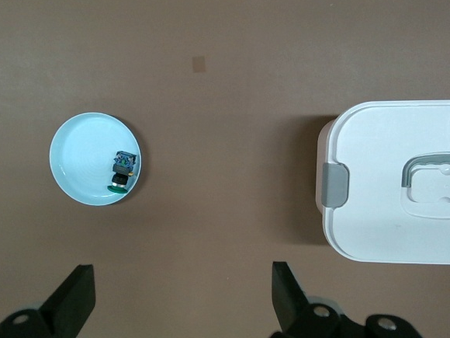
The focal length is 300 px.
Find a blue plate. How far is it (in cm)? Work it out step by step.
Pixel: (97, 159)
Edge pixels: (49, 159), (141, 159)
Span in the image = 141 - 49 = 92 px
Actual span ≈ 18.5 cm
Depth = focal length · actual span / span in the image = 300 · 18.5 / 92 = 60.3 cm
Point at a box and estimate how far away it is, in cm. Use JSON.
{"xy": [388, 182], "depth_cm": 42.5}
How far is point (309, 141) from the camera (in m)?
0.576
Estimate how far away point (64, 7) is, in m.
0.575
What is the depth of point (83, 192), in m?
0.615
